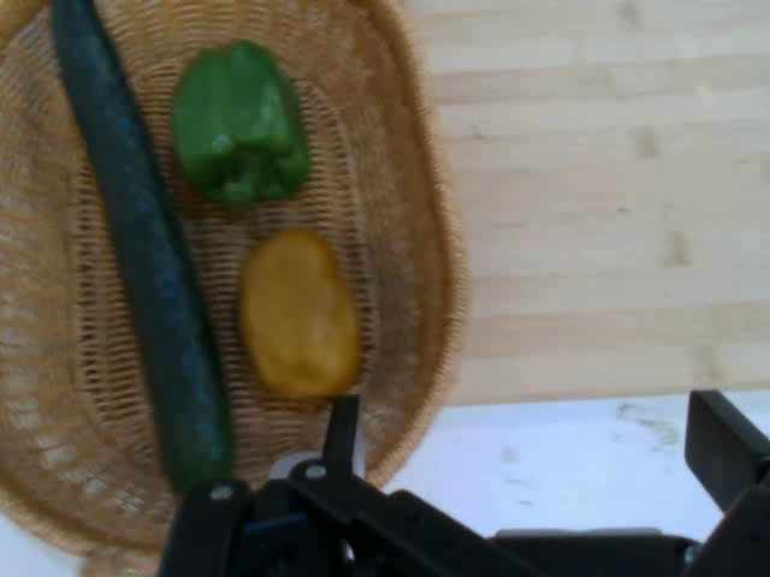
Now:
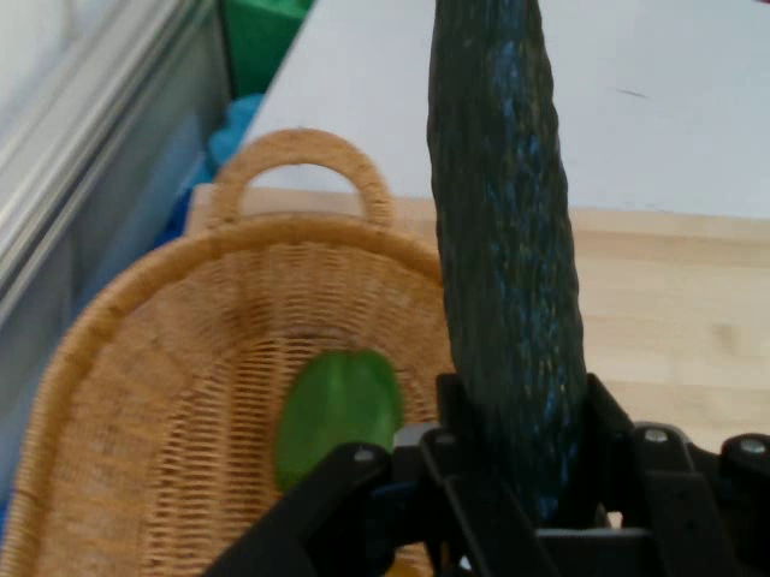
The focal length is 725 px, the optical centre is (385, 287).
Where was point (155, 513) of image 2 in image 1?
[78, 228]
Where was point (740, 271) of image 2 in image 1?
out of view
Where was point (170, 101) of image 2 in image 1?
out of view
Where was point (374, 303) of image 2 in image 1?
[267, 16]
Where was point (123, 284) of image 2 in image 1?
out of view
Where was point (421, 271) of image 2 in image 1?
out of view
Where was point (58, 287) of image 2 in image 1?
out of view
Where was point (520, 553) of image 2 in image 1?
on the gripper
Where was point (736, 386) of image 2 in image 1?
[641, 58]
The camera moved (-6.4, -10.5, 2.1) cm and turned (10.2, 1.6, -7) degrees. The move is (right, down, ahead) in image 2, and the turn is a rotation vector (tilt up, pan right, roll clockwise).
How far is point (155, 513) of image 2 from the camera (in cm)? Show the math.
In image 1: (78, 228)
Lens distortion: small
Without the rotation = (78, 228) rotated by (-10.2, -1.6, 7) degrees = (57, 318)
Shift in y = 318 - 513 = -195 px
Pixels from centre = 318 - 287 = 31 px
Depth = (focal length · move down - pixels from centre · move ahead) / shift = (725 · (-10.5) - 31 · 2.1) / (-195) = (-7612.5 - 65.1) / (-195) = -7677.6 / (-195) = 39.4 cm
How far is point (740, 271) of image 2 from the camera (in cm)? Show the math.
In image 1: out of view, so can't triangulate
Depth by eye ≈ 51.9 cm
